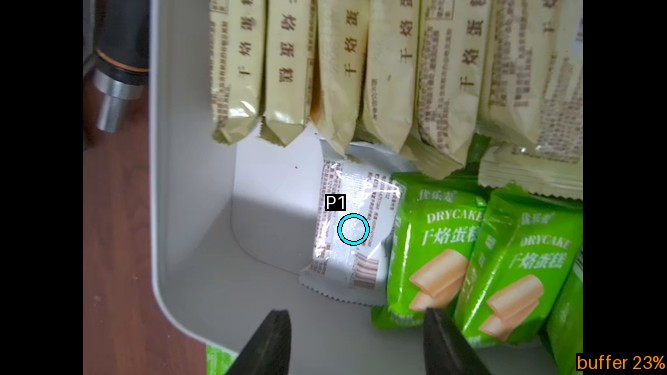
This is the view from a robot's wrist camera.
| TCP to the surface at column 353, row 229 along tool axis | 6.5 centimetres |
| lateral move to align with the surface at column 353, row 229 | 0.6 centimetres left |
